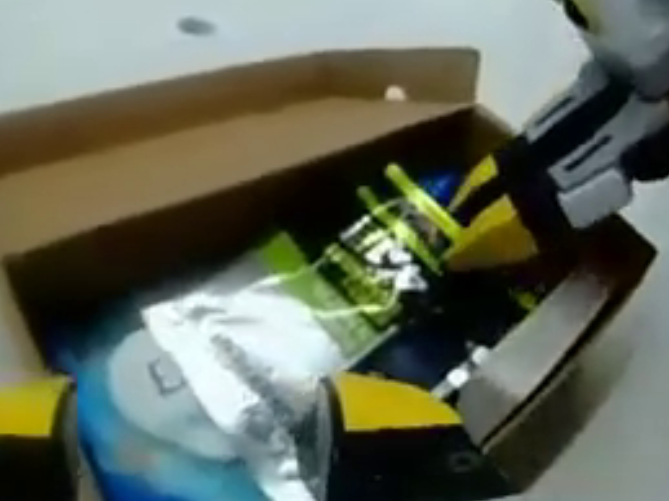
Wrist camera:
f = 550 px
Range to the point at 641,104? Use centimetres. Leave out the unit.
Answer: 21.9
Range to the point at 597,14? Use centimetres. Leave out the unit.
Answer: 20.3
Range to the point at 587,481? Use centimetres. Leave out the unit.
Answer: 26.8
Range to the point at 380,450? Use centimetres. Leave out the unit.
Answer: 8.1
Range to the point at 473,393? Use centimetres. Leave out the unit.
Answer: 23.6
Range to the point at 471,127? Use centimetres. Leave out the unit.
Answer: 33.8
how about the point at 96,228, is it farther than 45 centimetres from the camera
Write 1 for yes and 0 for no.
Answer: 0
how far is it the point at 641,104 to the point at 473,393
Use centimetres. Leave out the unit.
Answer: 14.8
